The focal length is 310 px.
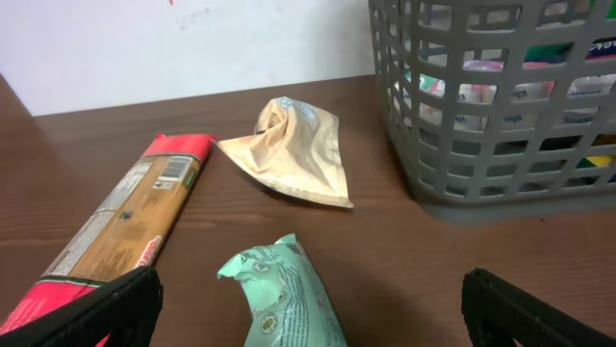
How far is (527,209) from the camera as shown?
29.3 cm

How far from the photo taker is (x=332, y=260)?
0.940ft

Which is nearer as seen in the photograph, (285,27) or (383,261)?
(383,261)

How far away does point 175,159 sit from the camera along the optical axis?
39.4 centimetres

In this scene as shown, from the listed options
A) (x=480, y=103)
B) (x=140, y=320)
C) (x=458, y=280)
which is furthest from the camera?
(x=458, y=280)

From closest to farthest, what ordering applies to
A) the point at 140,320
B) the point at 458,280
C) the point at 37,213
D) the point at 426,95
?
the point at 140,320
the point at 426,95
the point at 458,280
the point at 37,213

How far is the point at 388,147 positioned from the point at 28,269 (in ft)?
1.39

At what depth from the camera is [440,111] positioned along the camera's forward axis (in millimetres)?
235

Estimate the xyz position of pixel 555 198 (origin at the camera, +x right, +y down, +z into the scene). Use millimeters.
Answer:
(224, 22, 282)

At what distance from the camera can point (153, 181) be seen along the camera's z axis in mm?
363

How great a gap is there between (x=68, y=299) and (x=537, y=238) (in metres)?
0.40

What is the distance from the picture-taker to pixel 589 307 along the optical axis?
22.9 cm

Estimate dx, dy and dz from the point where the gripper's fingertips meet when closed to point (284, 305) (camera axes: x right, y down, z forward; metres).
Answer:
(-0.016, 0.052, 0.108)

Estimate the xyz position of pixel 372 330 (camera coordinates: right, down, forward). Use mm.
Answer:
(47, 117, 234)

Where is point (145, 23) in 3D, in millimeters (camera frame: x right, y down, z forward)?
(-284, -259, 534)

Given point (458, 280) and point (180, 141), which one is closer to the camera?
point (458, 280)

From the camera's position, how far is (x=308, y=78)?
1.995ft

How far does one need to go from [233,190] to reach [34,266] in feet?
0.70

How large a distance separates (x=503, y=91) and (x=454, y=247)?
0.15 m

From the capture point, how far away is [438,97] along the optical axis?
0.717 feet

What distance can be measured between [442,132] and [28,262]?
42.2 cm

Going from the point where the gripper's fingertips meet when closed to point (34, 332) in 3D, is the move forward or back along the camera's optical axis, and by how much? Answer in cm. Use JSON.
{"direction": "back", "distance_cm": 3.7}

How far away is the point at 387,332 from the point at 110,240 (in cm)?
26.4

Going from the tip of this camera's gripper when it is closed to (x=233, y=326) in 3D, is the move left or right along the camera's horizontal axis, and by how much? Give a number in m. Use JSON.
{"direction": "left", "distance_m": 0.061}

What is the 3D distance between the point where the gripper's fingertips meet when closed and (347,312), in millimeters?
172

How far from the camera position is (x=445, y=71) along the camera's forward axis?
0.20 meters
